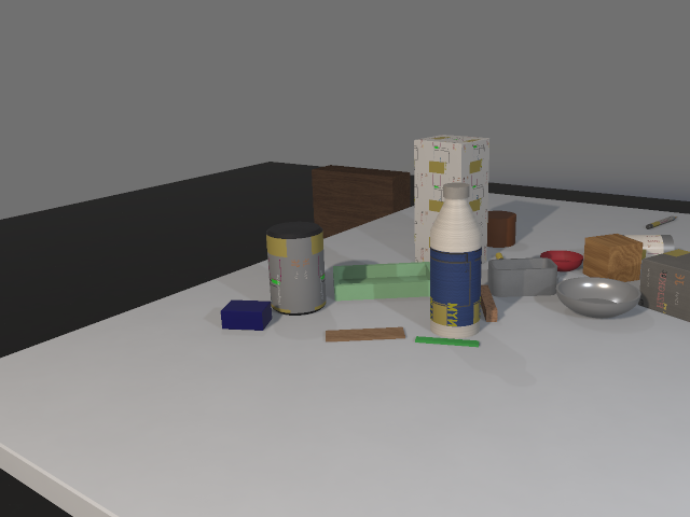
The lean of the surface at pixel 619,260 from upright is 0°.
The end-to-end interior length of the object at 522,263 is 8 cm.
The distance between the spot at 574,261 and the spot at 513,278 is 18 cm.
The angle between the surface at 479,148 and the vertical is 0°.
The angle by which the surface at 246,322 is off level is 90°.
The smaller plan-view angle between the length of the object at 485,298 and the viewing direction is 5°.
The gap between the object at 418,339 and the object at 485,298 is 7 cm.
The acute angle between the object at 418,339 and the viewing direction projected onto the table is 74°.
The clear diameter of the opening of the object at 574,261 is 6 cm.
